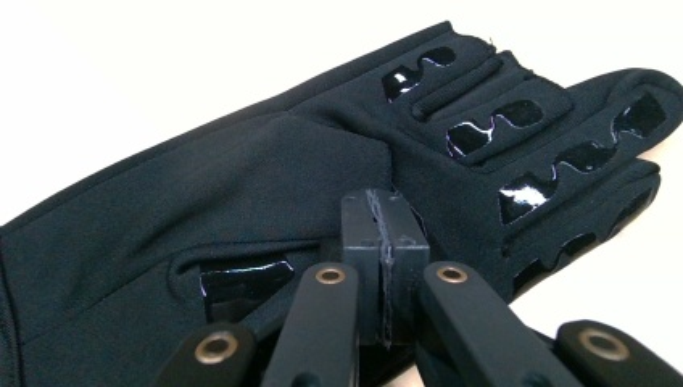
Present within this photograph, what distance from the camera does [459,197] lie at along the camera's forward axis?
138mm

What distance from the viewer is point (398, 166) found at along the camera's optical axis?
0.15 m

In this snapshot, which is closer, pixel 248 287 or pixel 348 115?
pixel 248 287

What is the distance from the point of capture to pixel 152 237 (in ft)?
0.45

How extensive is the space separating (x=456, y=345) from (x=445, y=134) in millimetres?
113

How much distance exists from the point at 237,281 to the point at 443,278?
0.08 meters

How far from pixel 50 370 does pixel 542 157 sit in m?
0.20

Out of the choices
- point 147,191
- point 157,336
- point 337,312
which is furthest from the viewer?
point 147,191

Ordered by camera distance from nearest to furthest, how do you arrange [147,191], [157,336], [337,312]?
[337,312], [157,336], [147,191]

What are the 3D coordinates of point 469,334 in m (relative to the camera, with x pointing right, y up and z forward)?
(0.020, -0.022, 0.054)

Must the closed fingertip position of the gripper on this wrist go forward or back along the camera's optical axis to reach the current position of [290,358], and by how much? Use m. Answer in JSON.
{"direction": "back", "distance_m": 0.062}

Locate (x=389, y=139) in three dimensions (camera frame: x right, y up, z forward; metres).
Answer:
(0.021, 0.024, 0.156)

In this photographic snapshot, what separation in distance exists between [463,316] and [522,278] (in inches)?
3.26

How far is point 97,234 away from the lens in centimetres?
13.7

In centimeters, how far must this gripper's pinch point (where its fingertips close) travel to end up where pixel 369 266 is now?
3.6

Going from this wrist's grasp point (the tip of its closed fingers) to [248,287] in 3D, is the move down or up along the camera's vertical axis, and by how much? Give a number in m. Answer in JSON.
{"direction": "down", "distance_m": 0.027}

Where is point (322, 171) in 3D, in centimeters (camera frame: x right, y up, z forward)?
(-0.8, 0.9, 14.8)

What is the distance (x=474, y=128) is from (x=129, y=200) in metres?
0.15

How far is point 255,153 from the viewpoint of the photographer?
0.488 ft

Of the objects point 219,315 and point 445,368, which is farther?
point 219,315

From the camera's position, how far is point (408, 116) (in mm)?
162

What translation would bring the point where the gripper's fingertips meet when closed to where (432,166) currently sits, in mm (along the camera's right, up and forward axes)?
(29, 18, 34)

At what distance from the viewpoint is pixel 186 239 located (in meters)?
0.14

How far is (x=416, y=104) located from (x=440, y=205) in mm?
52

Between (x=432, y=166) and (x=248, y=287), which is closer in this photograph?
(x=248, y=287)

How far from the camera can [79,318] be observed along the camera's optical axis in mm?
125

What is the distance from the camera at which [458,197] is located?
13.9cm
